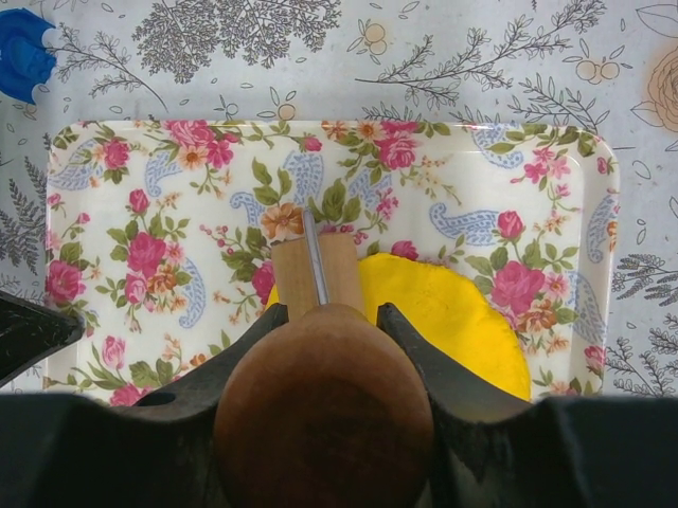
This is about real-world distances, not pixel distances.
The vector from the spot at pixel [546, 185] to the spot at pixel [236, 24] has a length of 0.18 m.
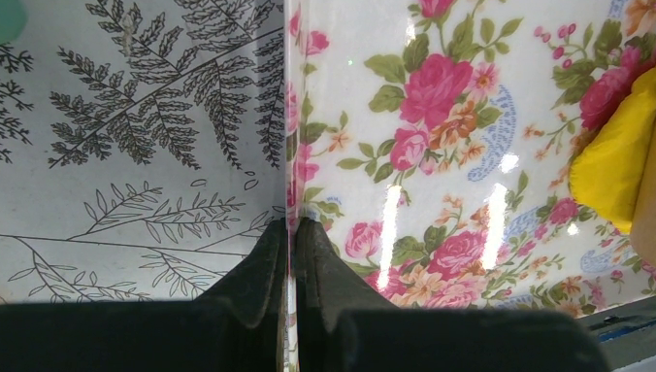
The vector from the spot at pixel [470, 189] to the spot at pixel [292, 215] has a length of 0.07 m.
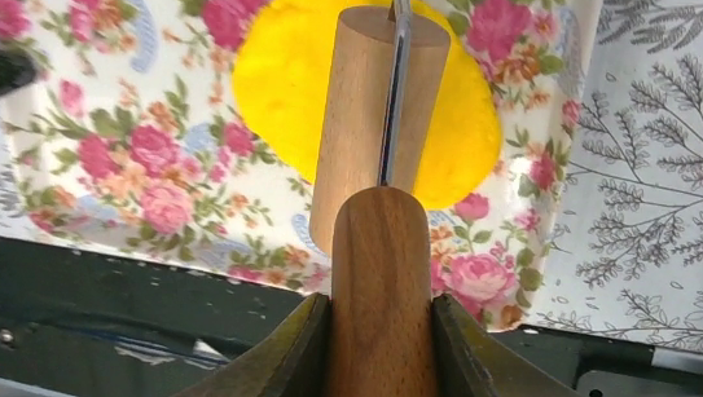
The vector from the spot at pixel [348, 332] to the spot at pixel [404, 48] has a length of 0.10 m.
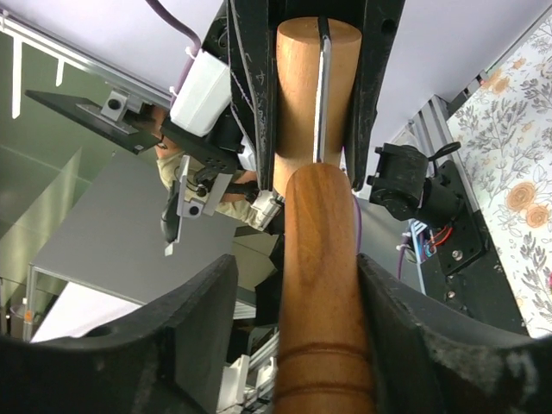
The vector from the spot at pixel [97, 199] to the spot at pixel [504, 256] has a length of 2.29 m.
